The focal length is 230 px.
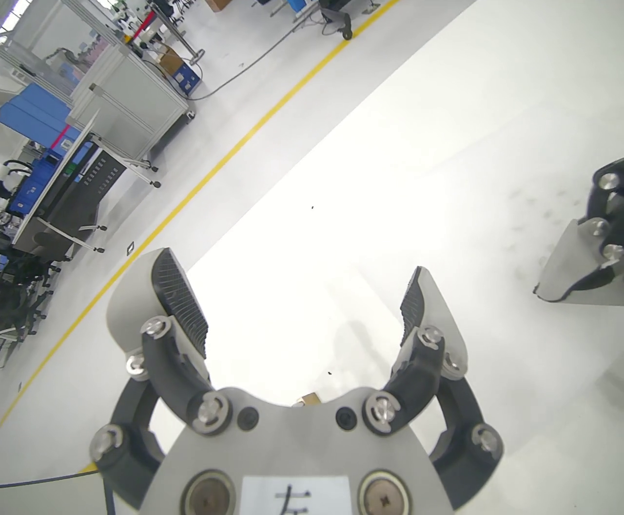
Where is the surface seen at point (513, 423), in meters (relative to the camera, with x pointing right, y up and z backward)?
(0.174, -0.137, -0.176)

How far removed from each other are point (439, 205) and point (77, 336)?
10.507ft

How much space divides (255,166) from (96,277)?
7.115ft

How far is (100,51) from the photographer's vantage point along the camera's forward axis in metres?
2.048

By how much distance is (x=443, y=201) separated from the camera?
25.9 cm

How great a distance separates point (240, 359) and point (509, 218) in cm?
35.5

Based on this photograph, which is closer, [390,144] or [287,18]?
[390,144]

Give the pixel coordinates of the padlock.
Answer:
(310, 399)

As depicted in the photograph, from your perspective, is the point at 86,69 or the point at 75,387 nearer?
the point at 75,387

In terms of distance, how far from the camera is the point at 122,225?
8.183ft

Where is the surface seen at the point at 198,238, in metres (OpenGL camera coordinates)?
(-0.775, 0.139, -1.708)

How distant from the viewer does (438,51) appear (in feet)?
1.093

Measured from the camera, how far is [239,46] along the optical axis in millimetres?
2774

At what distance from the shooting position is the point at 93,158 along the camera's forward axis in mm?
2119

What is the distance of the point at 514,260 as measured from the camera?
0.210m

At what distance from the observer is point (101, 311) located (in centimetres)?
208.6

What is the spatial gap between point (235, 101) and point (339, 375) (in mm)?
2633

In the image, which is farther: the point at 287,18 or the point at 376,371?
the point at 287,18
